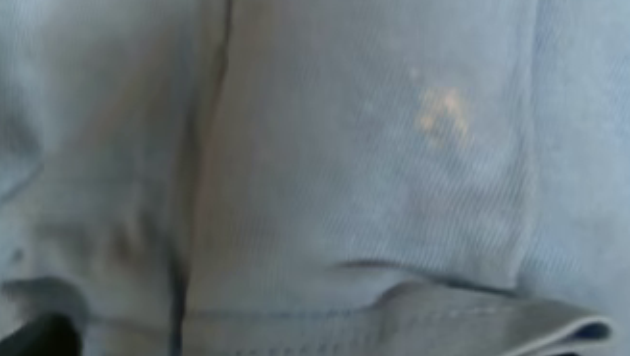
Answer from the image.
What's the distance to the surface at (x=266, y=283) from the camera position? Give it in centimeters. 10.3 centimeters
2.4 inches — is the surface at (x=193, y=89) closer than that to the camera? no
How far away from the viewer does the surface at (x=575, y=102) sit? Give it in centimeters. 10.7 centimeters
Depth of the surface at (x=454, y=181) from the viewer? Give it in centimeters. 10.3 centimeters
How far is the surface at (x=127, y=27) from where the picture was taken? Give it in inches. 4.2 inches
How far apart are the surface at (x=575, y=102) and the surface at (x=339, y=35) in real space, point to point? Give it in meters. 0.042 meters
